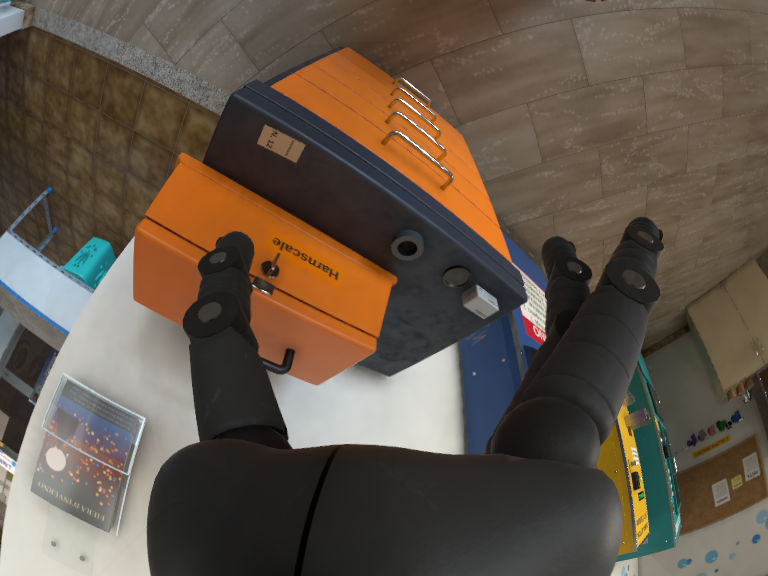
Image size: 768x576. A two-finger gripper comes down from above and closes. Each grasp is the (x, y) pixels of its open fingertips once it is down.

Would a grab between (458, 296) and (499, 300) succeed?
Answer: Yes

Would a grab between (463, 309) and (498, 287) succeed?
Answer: Yes

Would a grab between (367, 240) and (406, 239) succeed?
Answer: No

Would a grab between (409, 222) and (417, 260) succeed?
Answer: Yes

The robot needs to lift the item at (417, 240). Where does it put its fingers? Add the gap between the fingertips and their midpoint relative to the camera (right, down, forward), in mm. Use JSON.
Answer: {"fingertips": [[388, 229], [425, 255]], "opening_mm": 75, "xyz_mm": [36, -68, 469]}

